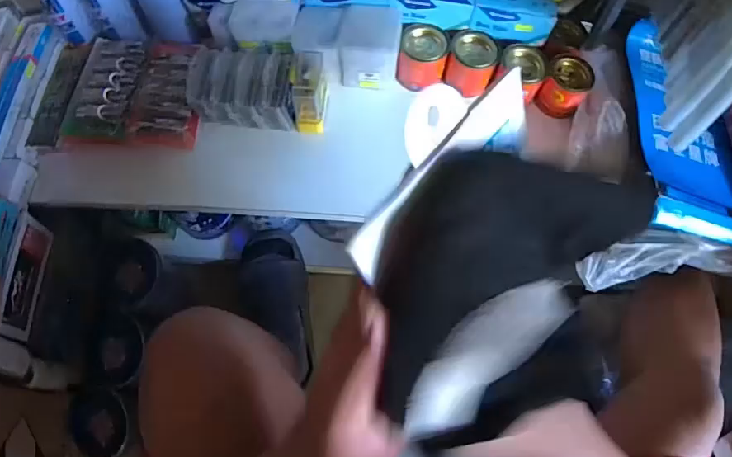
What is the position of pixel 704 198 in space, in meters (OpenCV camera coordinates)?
(0.385, -0.046, 0.494)

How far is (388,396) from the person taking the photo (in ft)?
0.720

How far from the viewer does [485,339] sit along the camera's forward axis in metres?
0.198

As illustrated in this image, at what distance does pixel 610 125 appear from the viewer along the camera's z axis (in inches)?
21.08

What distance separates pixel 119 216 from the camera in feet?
2.506

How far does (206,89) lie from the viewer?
53.5cm

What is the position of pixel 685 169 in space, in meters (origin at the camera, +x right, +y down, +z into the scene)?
(0.362, -0.079, 0.503)

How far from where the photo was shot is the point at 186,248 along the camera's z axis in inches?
32.53

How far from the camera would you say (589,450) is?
0.281 m

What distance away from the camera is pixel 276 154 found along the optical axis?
23.22 inches

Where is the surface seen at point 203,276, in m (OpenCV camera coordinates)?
(-0.267, 0.072, 0.801)

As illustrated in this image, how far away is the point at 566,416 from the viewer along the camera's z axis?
0.286 m
